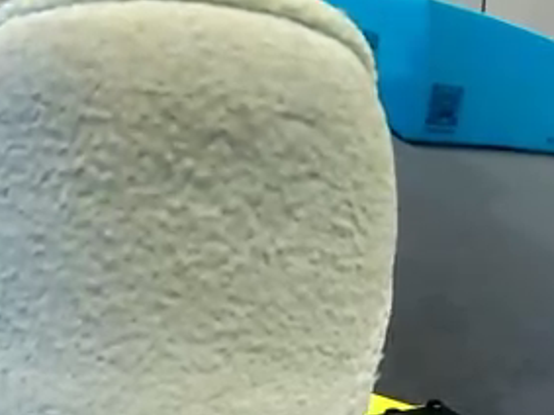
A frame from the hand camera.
Say which is more distant from the camera: the surface at (x=523, y=210) or the surface at (x=210, y=216). The surface at (x=523, y=210).
I want to know how far the surface at (x=484, y=10) is from the camera. In cm, please. 164.5 centimeters.
Estimate the real-world distance between the surface at (x=71, y=98) and the surface at (x=517, y=200). In cm, please. 35.6 centimeters.
Which one is farther, camera-wise: the surface at (x=517, y=200) or the surface at (x=498, y=269)? The surface at (x=517, y=200).
What distance separates the surface at (x=425, y=286) from the camera? In cm, please. 20.0 centimeters.
How far does the camera sit from the surface at (x=71, y=98)? In cm, please. 4.2 centimeters.
